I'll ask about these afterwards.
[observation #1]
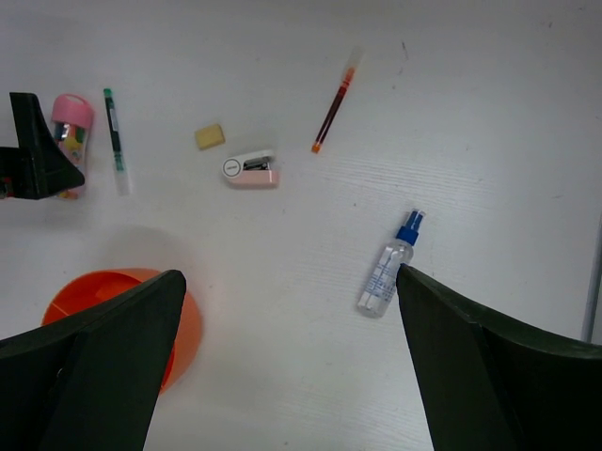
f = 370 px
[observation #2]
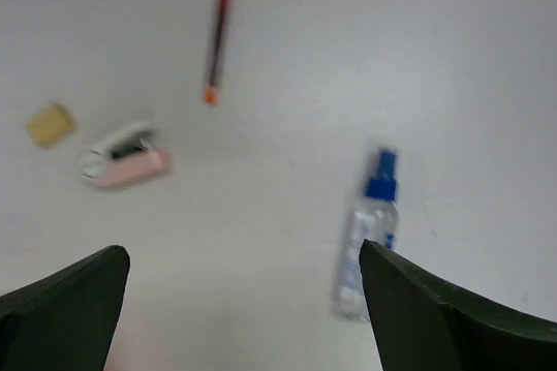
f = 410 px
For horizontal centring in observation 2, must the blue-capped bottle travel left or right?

Left.

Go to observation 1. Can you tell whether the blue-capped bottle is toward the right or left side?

Right.

